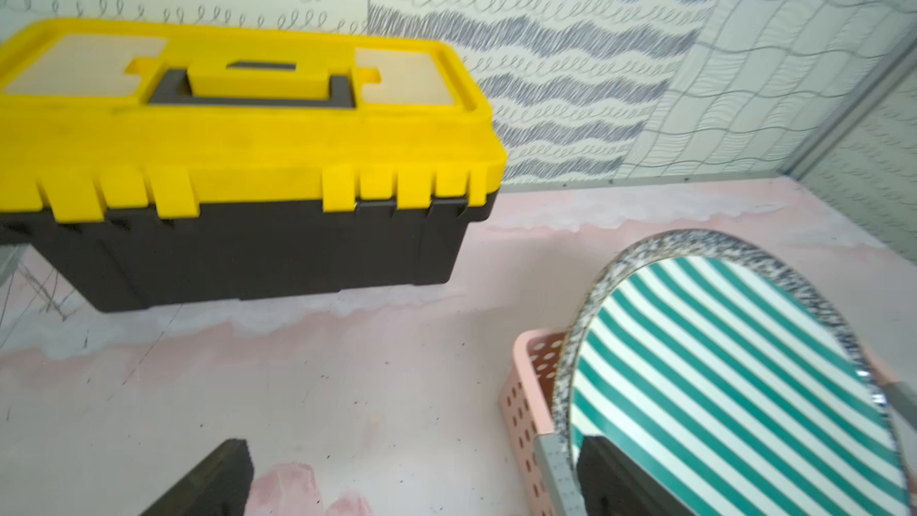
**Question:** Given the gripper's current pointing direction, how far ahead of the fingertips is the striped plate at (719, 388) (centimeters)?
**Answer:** Estimated 12.3 centimeters.

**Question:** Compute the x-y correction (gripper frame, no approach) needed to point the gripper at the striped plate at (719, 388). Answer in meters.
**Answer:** Go 0.221 meters right and 0.103 meters down.

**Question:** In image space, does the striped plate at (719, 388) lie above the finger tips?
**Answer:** Yes.

